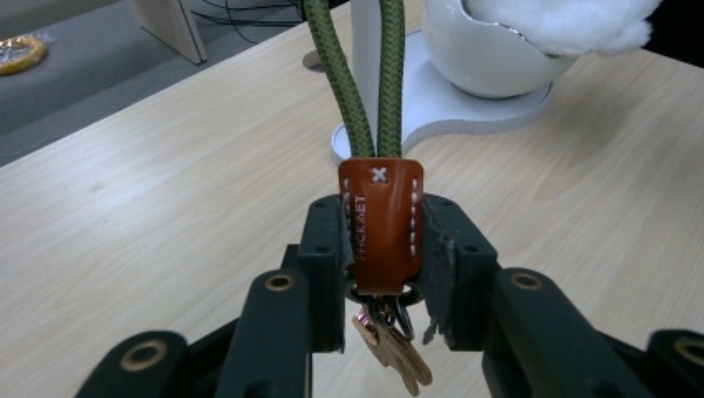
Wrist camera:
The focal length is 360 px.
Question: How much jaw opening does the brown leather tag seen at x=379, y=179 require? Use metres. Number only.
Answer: 0.018

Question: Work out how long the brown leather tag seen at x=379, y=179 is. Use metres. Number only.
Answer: 0.033

